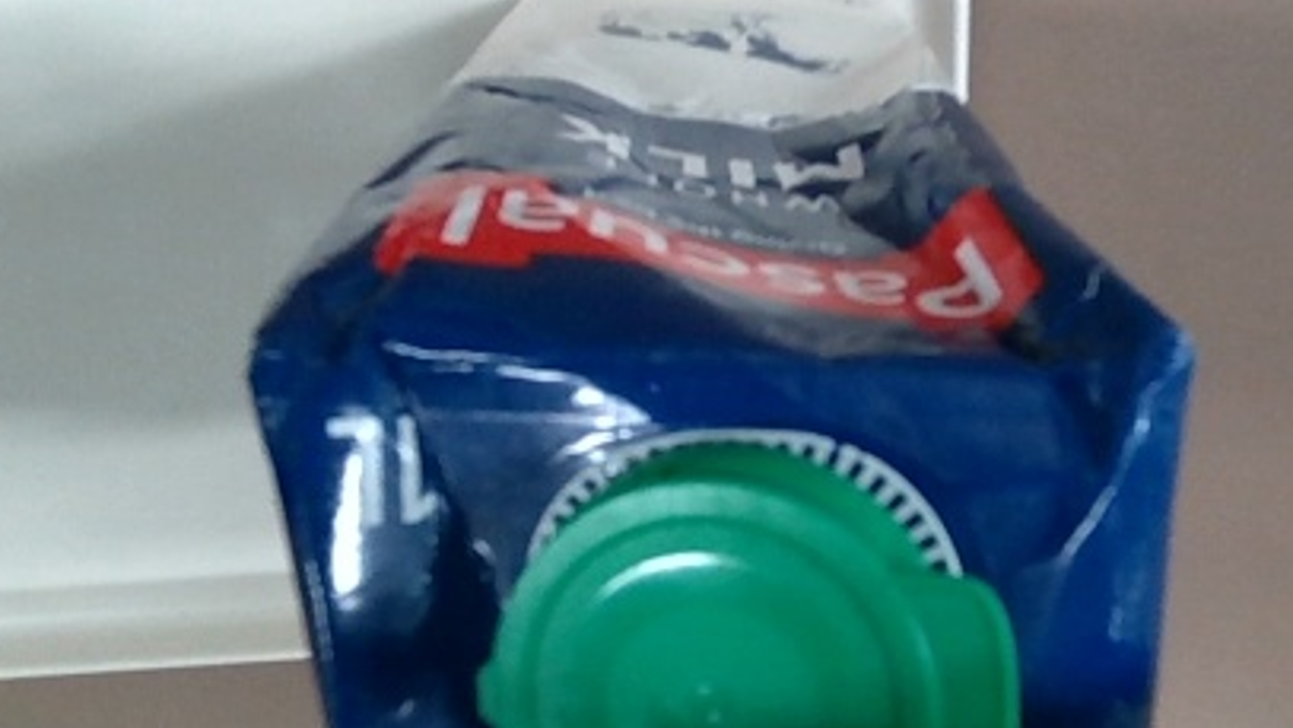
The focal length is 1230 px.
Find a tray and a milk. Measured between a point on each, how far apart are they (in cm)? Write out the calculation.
Tray: pixel (230, 141), depth ≈ 27.0 cm
Milk: pixel (706, 395), depth ≈ 8.2 cm
Difference in the image plane ≈ 12.5 cm
Depth difference = 27.0 - 8.2 = 18.8 cm
Total distance = √(difference in the image plane² + depth difference²) = √(12.5² + 18.8²) = 22.6 cm
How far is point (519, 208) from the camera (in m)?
0.10
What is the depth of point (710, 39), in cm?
20.0
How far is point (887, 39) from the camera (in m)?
0.23
